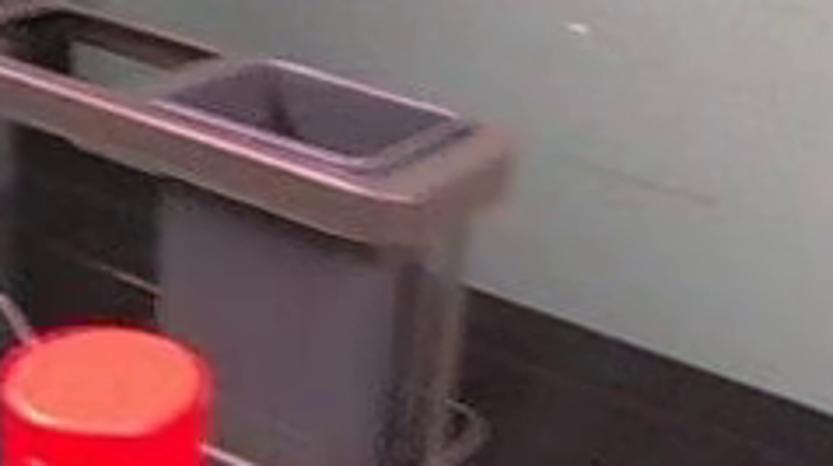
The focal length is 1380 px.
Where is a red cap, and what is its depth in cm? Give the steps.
Pixel: (99, 408)
Opposite edges: (1, 444), (201, 444)
Apparent span = 201 - 1 = 200 px
Actual span ≈ 2.7 cm
Distance = focal length · actual span / apparent span = 1380 · 2.7 / 200 = 18.6 cm
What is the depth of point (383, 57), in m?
0.966
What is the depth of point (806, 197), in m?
0.837
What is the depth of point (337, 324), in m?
0.320
